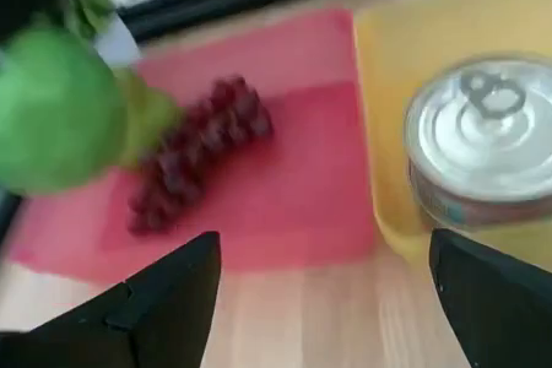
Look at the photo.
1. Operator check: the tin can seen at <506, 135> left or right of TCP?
To bring the tool in line with the tin can seen at <506, 135>, nudge it right.
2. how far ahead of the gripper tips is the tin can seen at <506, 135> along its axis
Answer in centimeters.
The axial distance from the jaws to the tin can seen at <506, 135> is 8.4 centimeters.
